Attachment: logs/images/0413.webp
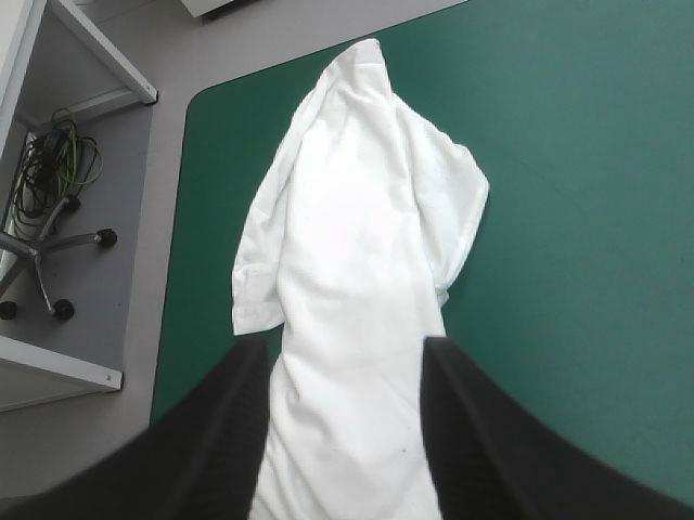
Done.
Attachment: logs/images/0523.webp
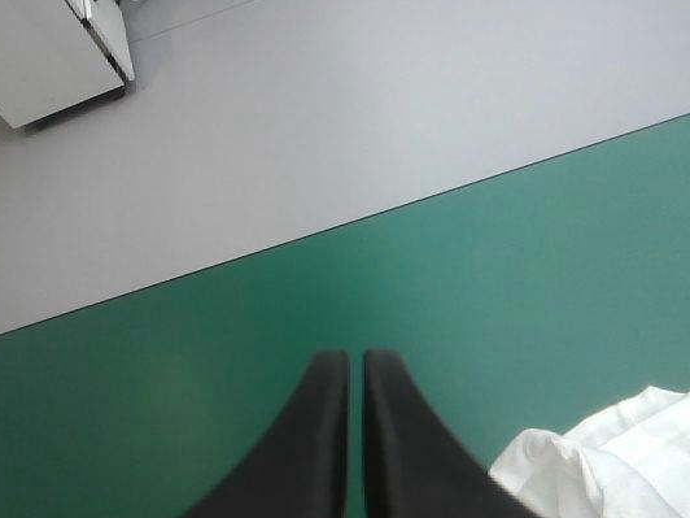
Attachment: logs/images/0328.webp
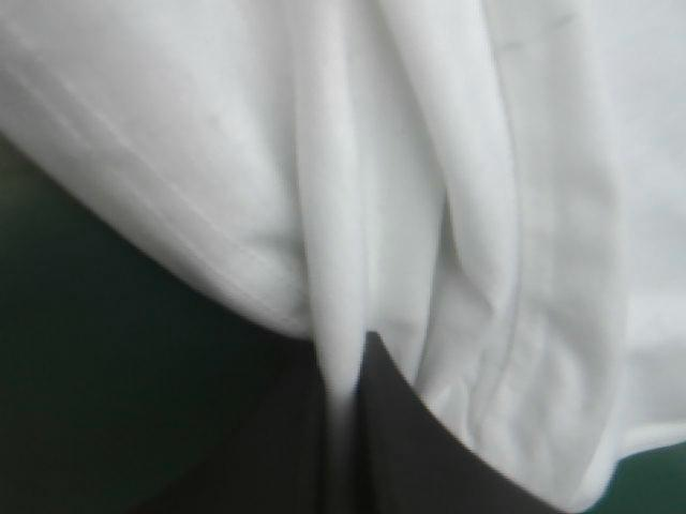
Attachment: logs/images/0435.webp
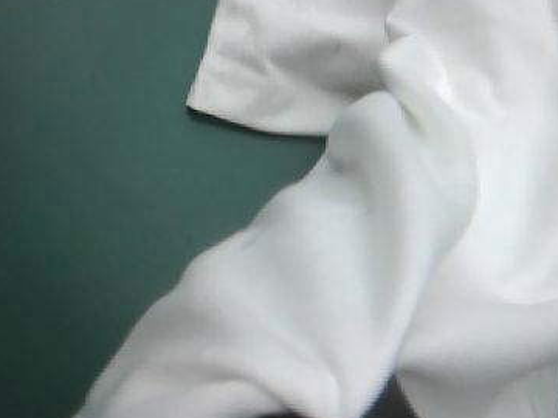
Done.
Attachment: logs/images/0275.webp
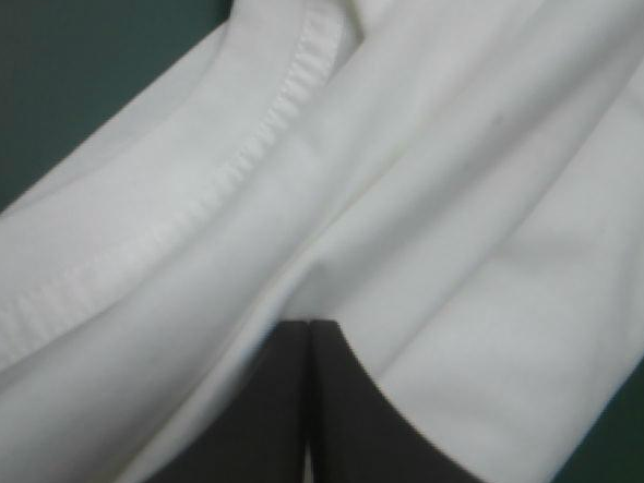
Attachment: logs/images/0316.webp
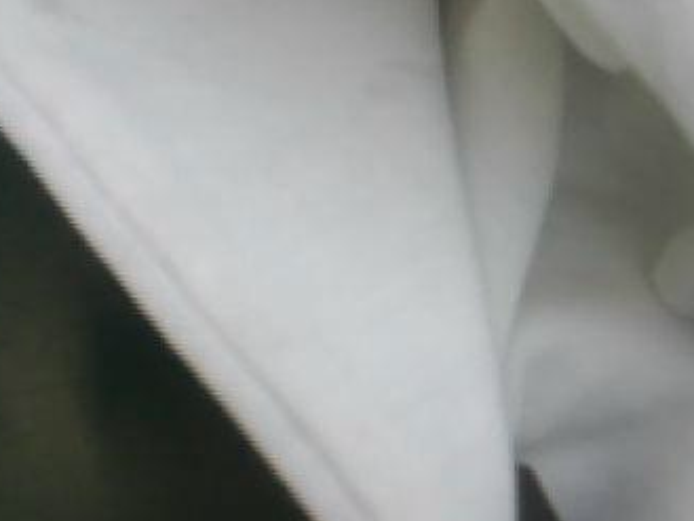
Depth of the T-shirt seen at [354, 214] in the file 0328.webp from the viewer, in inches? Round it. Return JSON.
{"answer_in": 4}
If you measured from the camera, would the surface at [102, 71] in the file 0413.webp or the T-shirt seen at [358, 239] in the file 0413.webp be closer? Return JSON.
{"answer": "T-shirt seen at [358, 239] in the file 0413.webp"}
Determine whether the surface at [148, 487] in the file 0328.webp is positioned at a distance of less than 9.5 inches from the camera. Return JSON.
{"answer": true}
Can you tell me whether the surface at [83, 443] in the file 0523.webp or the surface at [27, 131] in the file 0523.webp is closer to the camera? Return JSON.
{"answer": "surface at [83, 443] in the file 0523.webp"}
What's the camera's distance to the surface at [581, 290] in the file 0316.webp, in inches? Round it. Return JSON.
{"answer_in": 5}
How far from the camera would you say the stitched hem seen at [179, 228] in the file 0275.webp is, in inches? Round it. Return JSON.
{"answer_in": 4}
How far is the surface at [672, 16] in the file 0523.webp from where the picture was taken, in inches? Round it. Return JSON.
{"answer_in": 66}
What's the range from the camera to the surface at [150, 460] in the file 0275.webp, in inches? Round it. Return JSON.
{"answer_in": 4}
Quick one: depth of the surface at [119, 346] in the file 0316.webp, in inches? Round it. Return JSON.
{"answer_in": 5}
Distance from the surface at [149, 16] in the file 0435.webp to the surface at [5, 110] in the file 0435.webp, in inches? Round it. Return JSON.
{"answer_in": 3}
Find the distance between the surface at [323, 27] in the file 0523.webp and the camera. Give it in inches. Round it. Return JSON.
{"answer_in": 80}
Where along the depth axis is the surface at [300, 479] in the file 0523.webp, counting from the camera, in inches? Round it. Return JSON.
{"answer_in": 3}
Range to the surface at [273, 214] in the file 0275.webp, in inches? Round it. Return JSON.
{"answer_in": 5}
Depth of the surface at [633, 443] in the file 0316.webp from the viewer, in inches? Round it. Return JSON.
{"answer_in": 5}
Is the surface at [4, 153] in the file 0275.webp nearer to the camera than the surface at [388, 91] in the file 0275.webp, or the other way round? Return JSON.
{"answer": "surface at [4, 153] in the file 0275.webp"}
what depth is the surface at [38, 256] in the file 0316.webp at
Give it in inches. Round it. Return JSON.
{"answer_in": 5}
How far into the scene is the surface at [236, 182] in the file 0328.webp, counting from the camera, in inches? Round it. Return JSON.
{"answer_in": 4}
